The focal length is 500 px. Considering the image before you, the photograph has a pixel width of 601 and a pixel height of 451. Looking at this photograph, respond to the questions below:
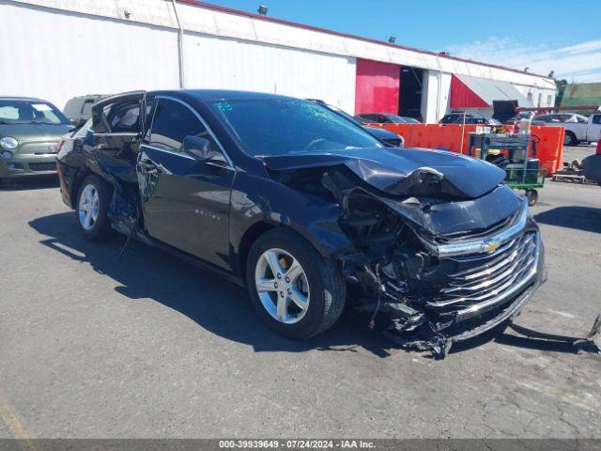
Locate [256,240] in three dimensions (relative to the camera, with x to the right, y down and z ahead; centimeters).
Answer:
(-31, 10, 359)

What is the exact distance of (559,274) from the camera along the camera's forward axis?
16.8ft

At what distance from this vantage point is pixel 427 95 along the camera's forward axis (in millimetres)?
36812

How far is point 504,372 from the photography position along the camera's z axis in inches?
124

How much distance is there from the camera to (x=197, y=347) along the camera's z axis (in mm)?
3469

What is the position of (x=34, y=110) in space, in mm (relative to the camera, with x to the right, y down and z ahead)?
(-5765, -2491, 10820)

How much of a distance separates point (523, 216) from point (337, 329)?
1.63 meters

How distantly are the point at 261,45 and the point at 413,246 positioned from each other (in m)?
23.0

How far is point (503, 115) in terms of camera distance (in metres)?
14.0

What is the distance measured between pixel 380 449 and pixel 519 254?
181cm

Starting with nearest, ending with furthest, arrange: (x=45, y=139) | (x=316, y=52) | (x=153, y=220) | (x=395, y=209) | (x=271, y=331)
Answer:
1. (x=395, y=209)
2. (x=271, y=331)
3. (x=153, y=220)
4. (x=45, y=139)
5. (x=316, y=52)

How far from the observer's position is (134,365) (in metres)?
3.23

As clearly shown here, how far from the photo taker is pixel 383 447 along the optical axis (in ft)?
8.12

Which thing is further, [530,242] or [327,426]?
[530,242]

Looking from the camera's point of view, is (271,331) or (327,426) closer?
(327,426)

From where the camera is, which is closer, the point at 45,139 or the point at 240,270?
the point at 240,270

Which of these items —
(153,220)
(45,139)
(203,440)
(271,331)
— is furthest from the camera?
(45,139)

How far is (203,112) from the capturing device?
13.7 ft

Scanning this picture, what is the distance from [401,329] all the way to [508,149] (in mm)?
7190

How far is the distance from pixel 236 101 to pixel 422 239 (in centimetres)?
227

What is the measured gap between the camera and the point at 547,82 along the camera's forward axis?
185 ft

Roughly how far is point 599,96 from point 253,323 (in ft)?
177

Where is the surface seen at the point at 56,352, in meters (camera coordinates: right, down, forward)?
(-1.65, 0.86, 3.38)
